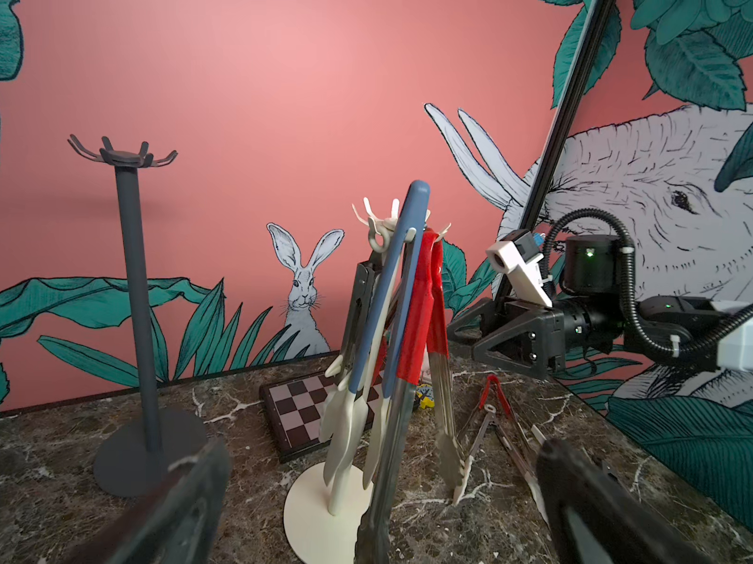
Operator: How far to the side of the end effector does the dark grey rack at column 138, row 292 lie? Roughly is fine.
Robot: 0.28 metres left
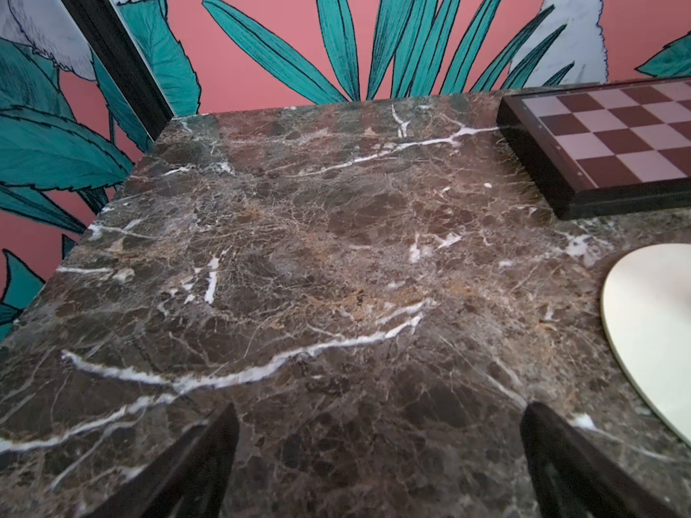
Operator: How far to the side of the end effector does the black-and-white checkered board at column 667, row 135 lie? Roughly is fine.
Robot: 0.24 metres right
